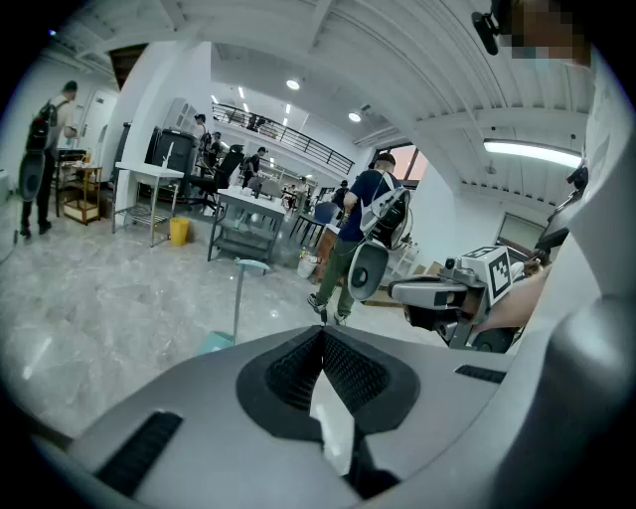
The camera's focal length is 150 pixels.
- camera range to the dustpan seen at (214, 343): 0.73 m
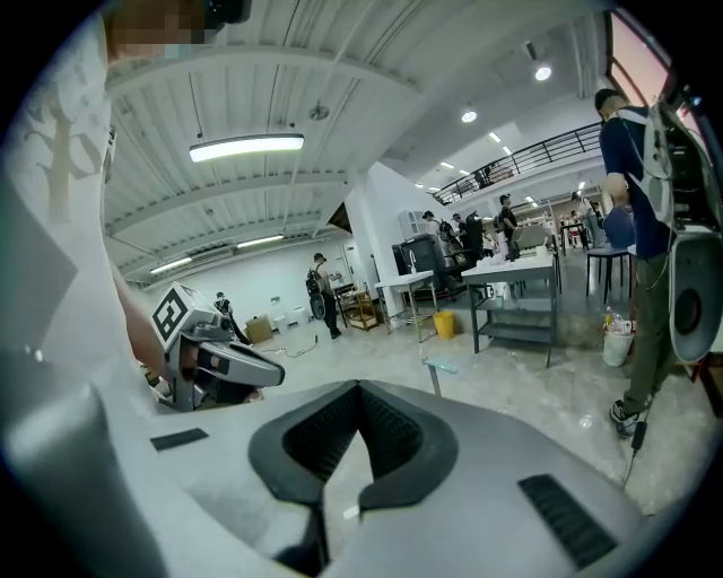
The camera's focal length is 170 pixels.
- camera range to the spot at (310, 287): 3.01 m
